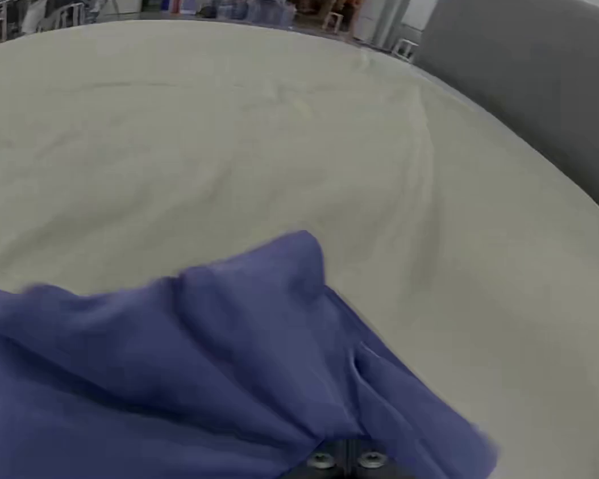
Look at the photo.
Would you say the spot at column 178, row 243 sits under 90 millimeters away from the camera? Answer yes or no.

no

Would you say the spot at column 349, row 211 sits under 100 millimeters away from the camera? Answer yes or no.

no

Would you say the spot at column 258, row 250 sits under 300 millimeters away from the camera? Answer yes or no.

yes

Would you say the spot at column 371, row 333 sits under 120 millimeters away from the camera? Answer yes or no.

no

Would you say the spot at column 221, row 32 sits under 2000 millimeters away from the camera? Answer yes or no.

yes

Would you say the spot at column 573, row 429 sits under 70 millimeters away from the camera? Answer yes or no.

no

